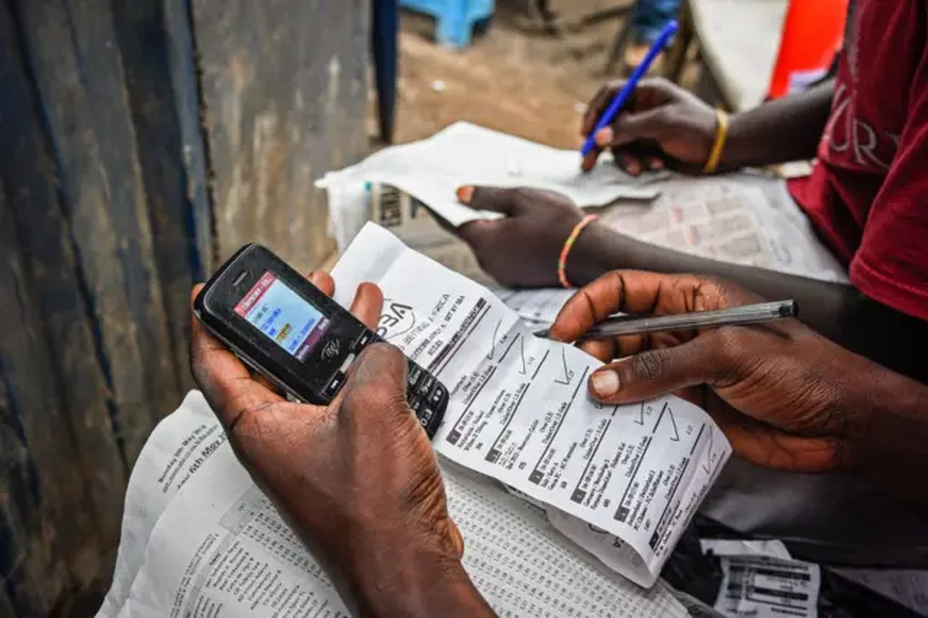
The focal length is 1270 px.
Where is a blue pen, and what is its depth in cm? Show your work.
Pixel: (630, 84)
Opposite edges: (582, 154), (674, 21)
Size in the image = √((674 − 582)² + (154 − 21)²) = 162 px
Physical size ≈ 11.3 cm
Depth = focal length × physical size ÷ size in the image = 1270 × 11.3 ÷ 162 = 88.6 cm
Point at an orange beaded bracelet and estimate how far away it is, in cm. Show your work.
Pixel: (569, 247)
Opposite edges: (558, 279), (587, 215)
Size in the image = √((587 − 558)² + (279 − 215)²) = 70 px
Physical size ≈ 4.4 cm
Depth = focal length × physical size ÷ size in the image = 1270 × 4.4 ÷ 70 = 79.8 cm
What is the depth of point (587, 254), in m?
0.797
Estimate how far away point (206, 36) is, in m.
0.882
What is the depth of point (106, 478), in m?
0.923
